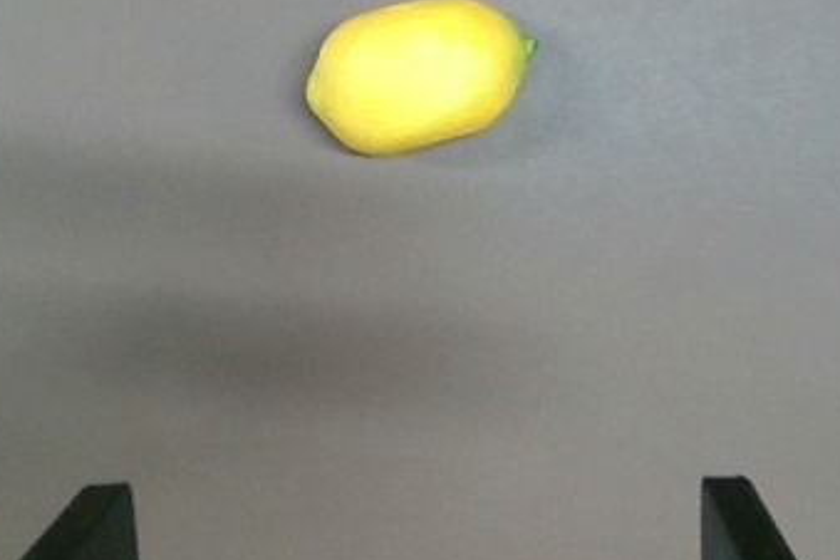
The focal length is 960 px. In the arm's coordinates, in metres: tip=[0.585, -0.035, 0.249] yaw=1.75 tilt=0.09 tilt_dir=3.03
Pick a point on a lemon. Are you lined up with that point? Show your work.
Lemon: pixel (415, 75)
Spot straight below the gripper: (439, 265)
Gap right in the picture ≈ -0.007 m
Gap up in the picture ≈ 0.080 m
Picture right, in the arm's axes = (cos(yaw), sin(yaw)) = (cos(1.75), sin(1.75)) = (-0.178, 0.984)
Picture up, in the arm's axes = (-sin(yaw), cos(yaw)) = (-0.984, -0.178)
Move = gap right * picture right + gap up * picture up = -0.007 * (-0.178, 0.984) + 0.080 * (-0.984, -0.178) = (-0.077, -0.021) m
Target = tip + move = (0.585, -0.035) + (-0.077, -0.021) = (0.508, -0.056) m
Distance to move = sqrt((-0.077)^2 + (-0.021)^2) = 0.080 m
Lined up (within 0.02 m)? 0.080 >= 0.02, so no
